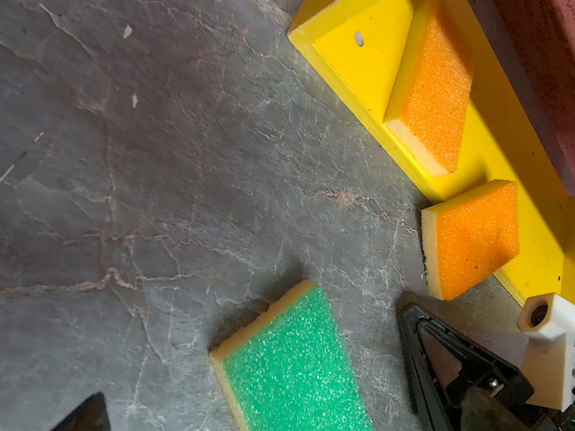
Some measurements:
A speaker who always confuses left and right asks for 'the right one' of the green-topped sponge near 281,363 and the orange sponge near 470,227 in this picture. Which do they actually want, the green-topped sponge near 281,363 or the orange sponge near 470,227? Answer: the green-topped sponge
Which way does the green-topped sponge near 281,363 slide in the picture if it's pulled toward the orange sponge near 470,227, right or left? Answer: right
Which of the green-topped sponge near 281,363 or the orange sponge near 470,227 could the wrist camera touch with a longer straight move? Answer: the orange sponge
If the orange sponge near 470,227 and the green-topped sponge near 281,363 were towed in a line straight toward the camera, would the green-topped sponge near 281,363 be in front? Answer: yes
